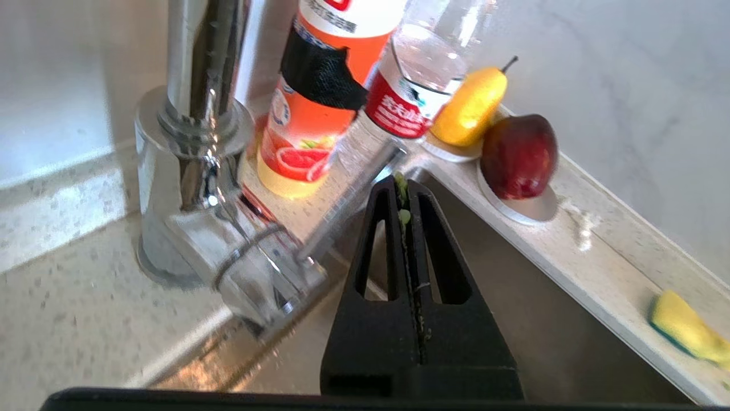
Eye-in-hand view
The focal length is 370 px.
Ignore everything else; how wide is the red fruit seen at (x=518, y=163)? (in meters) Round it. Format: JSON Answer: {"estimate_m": 0.08}
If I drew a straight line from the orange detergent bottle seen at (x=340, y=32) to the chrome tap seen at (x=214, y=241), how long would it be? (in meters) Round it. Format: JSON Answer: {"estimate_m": 0.12}
